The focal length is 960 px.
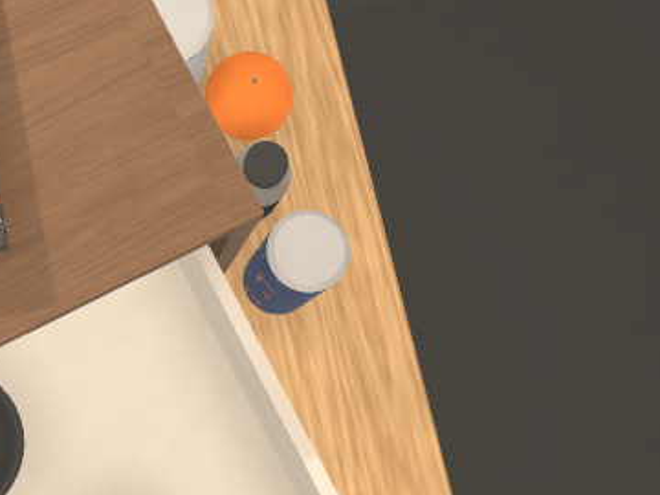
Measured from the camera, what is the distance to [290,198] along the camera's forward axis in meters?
0.749

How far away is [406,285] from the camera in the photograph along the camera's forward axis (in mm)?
1625

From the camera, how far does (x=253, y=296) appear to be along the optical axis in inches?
27.57

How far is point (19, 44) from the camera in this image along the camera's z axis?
456mm
